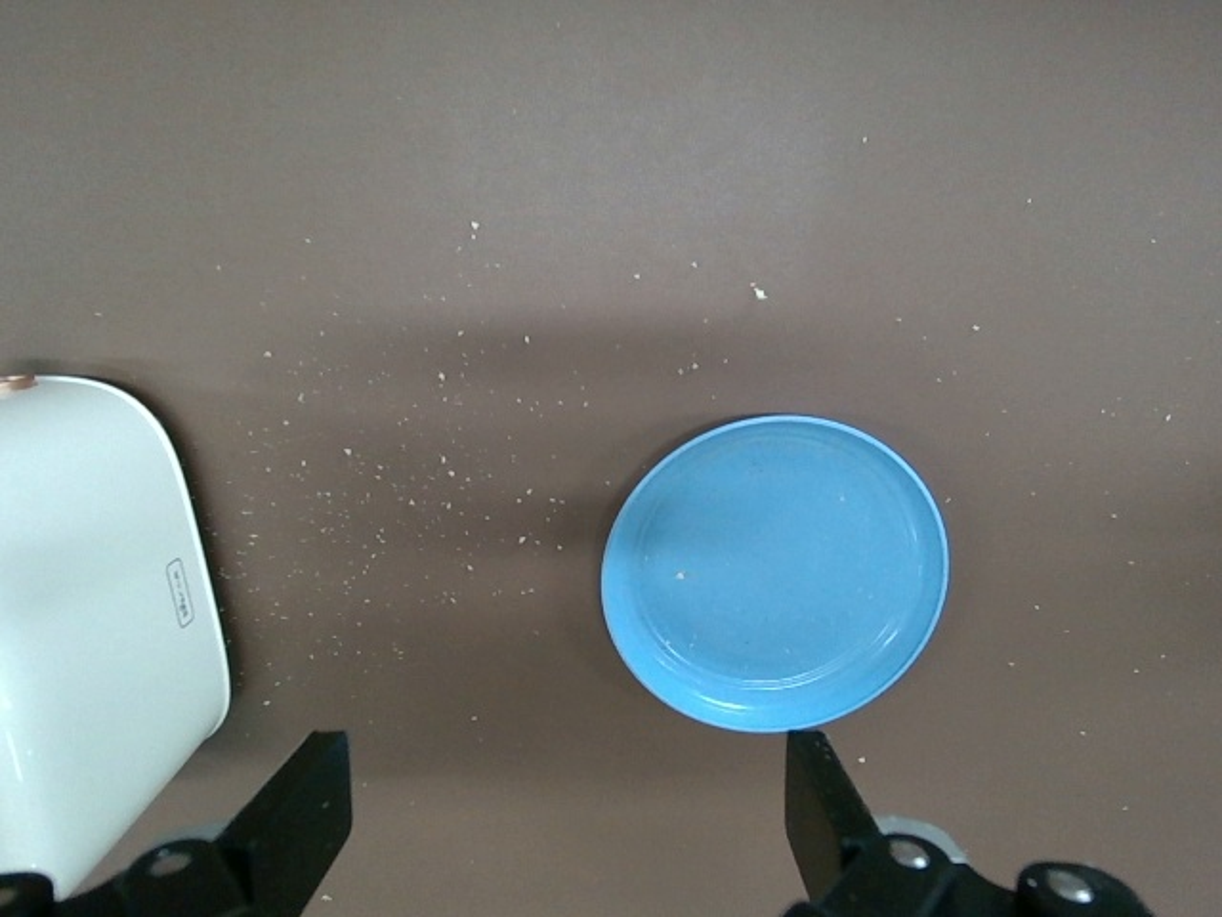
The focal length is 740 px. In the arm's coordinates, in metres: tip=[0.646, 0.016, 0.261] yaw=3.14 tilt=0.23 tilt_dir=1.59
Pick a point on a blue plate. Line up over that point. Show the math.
Blue plate: pixel (778, 558)
Spot straight below the gripper: (595, 430)
Offset right in the image ≈ 0.104 m
Offset up in the image ≈ -0.078 m
Image right, in the arm's axes = (cos(yaw), sin(yaw)) = (cos(3.14), sin(3.14)) = (-1.000, 0.002)
Image up, in the arm's axes = (-sin(yaw), cos(yaw)) = (-0.002, -1.000)
Move = offset right × image right + offset up × image up = 0.104 × (-1.000, 0.002) + (-0.078) × (-0.002, -1.000) = (-0.104, 0.078) m
New position = tip + move = (0.646, 0.016) + (-0.104, 0.078) = (0.542, 0.094) m
Distance to move = √((-0.104)² + 0.078²) = 0.130 m
Lined up to begin with (within 0.02 m)? 0.130 ≥ 0.02, so no
